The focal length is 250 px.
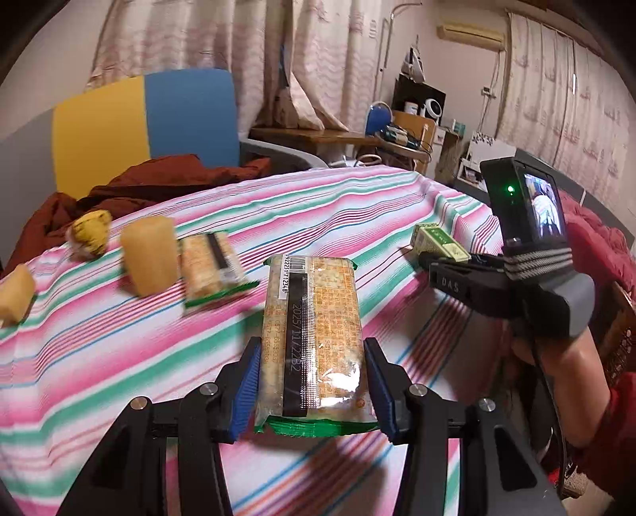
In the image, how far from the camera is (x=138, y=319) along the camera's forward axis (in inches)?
6.10

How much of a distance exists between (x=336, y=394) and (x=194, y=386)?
8.9 cm

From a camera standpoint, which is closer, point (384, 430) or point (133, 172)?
point (384, 430)

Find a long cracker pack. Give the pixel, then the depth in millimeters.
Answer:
[312, 318], 119 millimeters

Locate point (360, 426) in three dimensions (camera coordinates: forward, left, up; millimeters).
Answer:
(90, -21, -64)

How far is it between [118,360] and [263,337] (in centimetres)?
11.7

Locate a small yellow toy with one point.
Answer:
[90, 234]

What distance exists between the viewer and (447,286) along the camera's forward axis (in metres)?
0.16

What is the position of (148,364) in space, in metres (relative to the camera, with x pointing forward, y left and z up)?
(0.128, 0.109, -0.058)

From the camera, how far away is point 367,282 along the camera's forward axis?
22.3 centimetres

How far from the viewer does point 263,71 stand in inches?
33.14

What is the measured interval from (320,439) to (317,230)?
0.23 m

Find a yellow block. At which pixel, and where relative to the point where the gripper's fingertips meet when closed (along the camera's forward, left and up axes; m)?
(149, 258), offset (0.035, 0.131, 0.050)

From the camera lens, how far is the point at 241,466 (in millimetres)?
92

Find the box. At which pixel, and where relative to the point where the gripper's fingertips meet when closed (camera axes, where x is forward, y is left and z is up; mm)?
(437,240), offset (98, -131, 73)

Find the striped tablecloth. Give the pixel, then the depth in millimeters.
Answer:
(119, 357), 126 millimeters

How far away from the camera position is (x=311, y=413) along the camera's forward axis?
88mm

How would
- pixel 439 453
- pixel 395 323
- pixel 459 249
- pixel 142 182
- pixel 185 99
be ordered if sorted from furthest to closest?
1. pixel 185 99
2. pixel 142 182
3. pixel 459 249
4. pixel 395 323
5. pixel 439 453

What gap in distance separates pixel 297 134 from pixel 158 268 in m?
0.93

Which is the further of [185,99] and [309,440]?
[185,99]

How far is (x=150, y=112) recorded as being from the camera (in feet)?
1.84

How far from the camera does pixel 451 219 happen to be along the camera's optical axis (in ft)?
1.09
